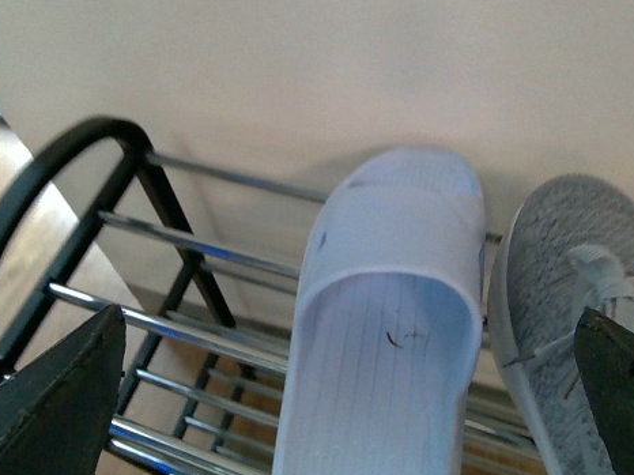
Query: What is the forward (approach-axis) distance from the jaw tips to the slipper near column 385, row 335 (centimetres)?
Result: around 14.1cm
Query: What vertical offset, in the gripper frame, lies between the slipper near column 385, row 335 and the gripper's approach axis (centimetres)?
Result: down 13.8cm
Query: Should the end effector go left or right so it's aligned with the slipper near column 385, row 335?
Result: right
